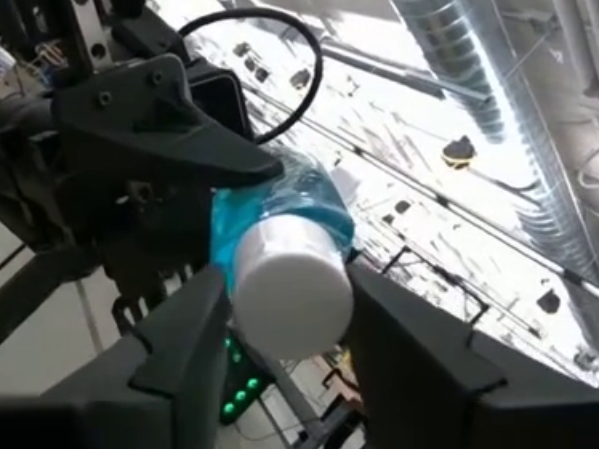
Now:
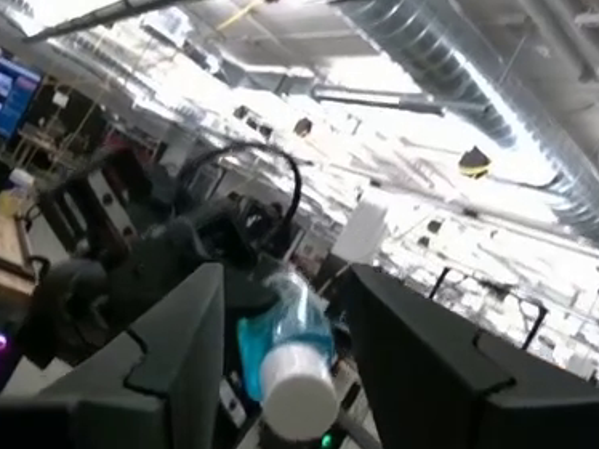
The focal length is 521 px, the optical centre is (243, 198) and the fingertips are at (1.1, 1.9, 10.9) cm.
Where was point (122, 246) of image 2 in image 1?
[87, 65]
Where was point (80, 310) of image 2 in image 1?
[18, 147]
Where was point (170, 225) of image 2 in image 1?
[155, 59]
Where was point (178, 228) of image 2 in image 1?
[165, 63]
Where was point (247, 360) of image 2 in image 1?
[219, 233]
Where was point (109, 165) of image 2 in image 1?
out of view
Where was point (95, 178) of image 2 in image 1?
out of view
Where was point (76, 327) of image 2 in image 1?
[10, 171]
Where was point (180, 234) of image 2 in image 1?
[166, 72]
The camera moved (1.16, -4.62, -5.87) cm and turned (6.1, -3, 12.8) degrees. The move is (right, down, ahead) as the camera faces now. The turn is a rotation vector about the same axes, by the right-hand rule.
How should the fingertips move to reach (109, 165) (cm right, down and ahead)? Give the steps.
Same point in image 1: out of view, so can't triangulate
Depth by eye ≈ 26.5 cm
Right of the camera = (x - centre x) * depth / focal length = (109 - 243) * 26.5 / 521 = -6.8 cm
Down from the camera = (y - centre y) * depth / focal length = (165 - 198) * 26.5 / 521 = -1.7 cm
From the fingertips = (right, down, depth) - fingertips = (-6.8, -1.7, 26.5) - (1.1, 1.9, 10.9) = (-7.9, -3.6, 15.6) cm
If I closed now, would that point be between the fingertips? no
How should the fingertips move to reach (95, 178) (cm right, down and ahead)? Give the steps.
Same point in image 1: out of view, so can't triangulate
Depth by eye ≈ 26.0 cm
Right of the camera = (x - centre x) * depth / focal length = (95 - 243) * 26.0 / 521 = -7.4 cm
Down from the camera = (y - centre y) * depth / focal length = (178 - 198) * 26.0 / 521 = -1.0 cm
From the fingertips = (right, down, depth) - fingertips = (-7.4, -1.0, 26.0) - (1.1, 1.9, 10.9) = (-8.5, -2.9, 15.1) cm
If I closed now, would that point be between the fingertips? no
